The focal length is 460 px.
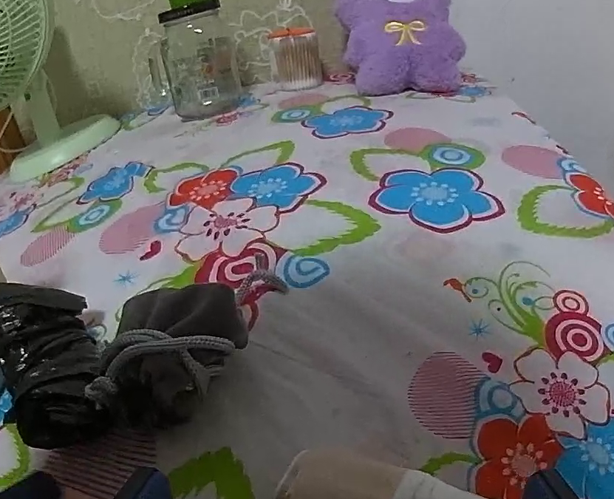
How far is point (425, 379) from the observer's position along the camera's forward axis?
0.523 ft

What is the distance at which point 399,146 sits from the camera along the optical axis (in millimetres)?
349

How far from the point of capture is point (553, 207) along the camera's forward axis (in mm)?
249

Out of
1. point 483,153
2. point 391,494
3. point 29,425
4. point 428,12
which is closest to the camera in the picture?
point 391,494

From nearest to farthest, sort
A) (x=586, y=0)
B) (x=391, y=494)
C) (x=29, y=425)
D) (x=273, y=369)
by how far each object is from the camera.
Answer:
(x=391, y=494) < (x=29, y=425) < (x=273, y=369) < (x=586, y=0)

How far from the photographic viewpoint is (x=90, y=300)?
243mm

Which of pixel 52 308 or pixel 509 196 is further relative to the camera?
pixel 509 196

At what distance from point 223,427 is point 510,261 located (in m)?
0.155

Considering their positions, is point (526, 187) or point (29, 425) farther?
point (526, 187)

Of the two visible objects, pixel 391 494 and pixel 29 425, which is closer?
pixel 391 494

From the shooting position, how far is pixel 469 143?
0.343 m

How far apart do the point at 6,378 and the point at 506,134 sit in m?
0.389

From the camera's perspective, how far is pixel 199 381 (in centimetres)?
14.9

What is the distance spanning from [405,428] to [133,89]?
660 mm

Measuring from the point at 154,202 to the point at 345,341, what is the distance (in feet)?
0.710

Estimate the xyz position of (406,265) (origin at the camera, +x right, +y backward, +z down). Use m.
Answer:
(0.048, -0.219, 0.007)

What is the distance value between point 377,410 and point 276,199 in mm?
179

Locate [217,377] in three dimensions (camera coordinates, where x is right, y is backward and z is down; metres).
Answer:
(-0.037, -0.178, 0.051)

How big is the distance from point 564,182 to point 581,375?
174mm

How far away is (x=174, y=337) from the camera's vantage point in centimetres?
15.1

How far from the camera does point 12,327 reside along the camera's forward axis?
0.175 metres

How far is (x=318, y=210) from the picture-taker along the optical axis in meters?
0.278

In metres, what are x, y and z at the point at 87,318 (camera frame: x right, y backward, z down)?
(-0.122, -0.230, 0.033)
